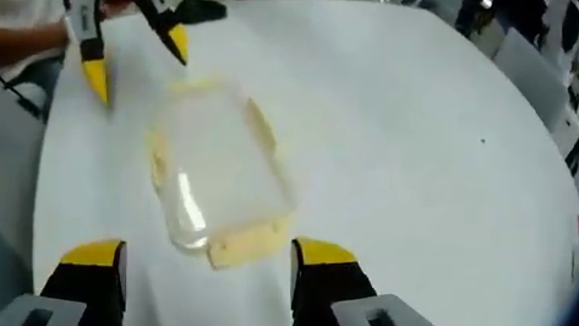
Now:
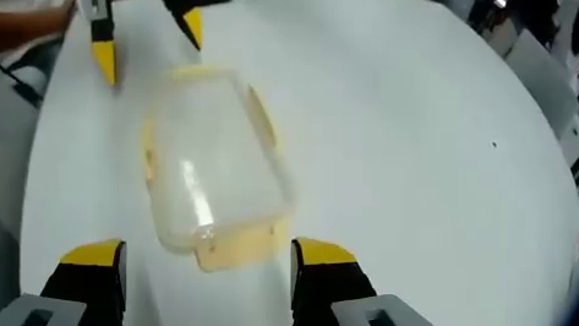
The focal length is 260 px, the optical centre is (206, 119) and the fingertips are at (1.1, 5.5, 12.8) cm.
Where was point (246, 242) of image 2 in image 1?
[252, 240]
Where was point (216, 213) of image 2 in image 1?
[222, 215]
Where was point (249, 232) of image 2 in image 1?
[254, 231]
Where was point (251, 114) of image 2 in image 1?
[251, 123]
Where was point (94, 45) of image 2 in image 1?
[86, 64]
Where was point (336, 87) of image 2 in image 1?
[329, 96]
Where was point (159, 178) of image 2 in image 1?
[168, 183]
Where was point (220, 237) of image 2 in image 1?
[230, 235]
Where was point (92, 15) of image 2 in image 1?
[81, 35]
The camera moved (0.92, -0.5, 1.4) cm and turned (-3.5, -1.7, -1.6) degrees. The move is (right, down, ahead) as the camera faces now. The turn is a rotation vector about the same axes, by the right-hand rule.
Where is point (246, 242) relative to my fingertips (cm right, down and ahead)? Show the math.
Same point in image 1: (252, 240)
Lens distortion: too large to triangulate
Depth ≈ 16.9 cm
Right of the camera ≈ 2.8 cm
Down from the camera ≈ 8.7 cm
Offset = (right, down, depth) - fingertips = (2.8, 8.7, 16.9) - (1.1, 5.5, 12.8) = (1.7, 3.2, 4.1) cm
Between the fingers? no
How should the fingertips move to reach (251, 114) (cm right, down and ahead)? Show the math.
Same point in image 1: (251, 123)
Lens distortion: small
Without the rotation = (251, 123) rotated by (3.5, 1.7, 1.6) degrees = (259, 108)
Shift in x = 259 - 251 = 8 px, too small to triangulate
Depth ≈ 25.0 cm
Right of the camera = (x - centre x) × depth / focal length = (251 - 206) × 25.0 / 260 = 4.3 cm
Down from the camera = (y - centre y) × depth / focal length = (114 - 119) × 25.0 / 260 = -0.5 cm
Offset = (right, down, depth) - fingertips = (4.3, -0.5, 25.0) - (1.1, 5.5, 12.8) = (3.2, -6.0, 12.2) cm
Between the fingers? no
